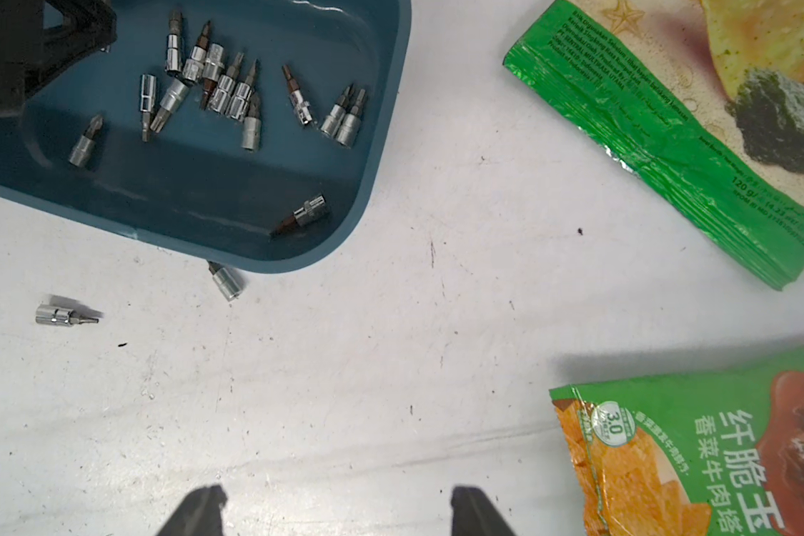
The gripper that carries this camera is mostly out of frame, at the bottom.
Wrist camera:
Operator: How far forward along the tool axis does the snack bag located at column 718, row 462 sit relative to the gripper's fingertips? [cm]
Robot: 10.9 centimeters along the approach axis.
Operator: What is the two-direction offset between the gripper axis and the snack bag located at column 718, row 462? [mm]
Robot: Move 190 millimeters to the right and 113 millimeters down.
